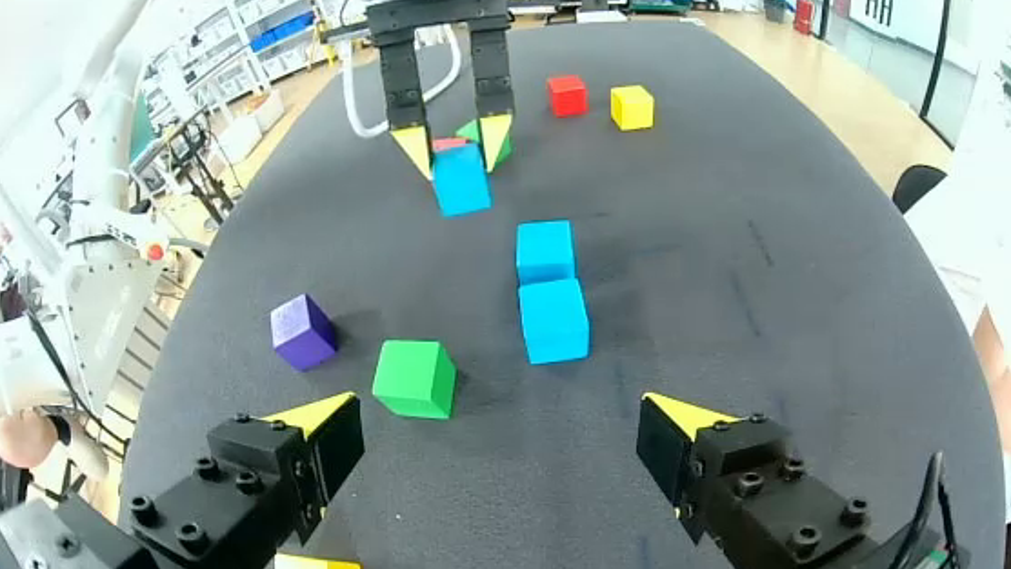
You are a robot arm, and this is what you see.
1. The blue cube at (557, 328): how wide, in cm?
Something like 3.0 centimeters.
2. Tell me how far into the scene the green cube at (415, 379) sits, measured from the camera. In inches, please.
I'd estimate 6.5 inches.
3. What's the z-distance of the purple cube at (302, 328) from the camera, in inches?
Around 7.5 inches.
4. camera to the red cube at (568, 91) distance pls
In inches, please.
13.0 inches or so.
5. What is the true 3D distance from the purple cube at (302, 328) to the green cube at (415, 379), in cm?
approx 8.0 centimeters
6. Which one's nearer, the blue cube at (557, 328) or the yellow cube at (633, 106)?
The blue cube is nearer.
